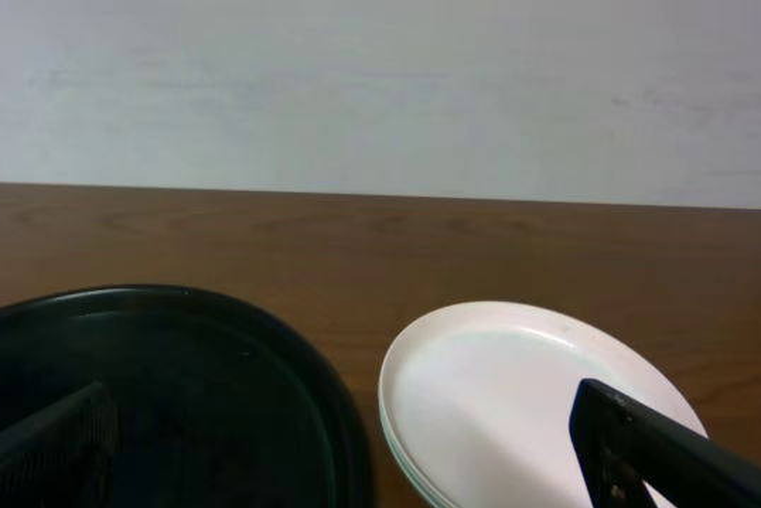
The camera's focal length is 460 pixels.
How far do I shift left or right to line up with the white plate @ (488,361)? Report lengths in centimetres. right: 11.0 centimeters
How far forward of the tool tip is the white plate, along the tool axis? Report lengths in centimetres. 19.9 centimeters
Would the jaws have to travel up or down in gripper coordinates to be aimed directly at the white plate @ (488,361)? down
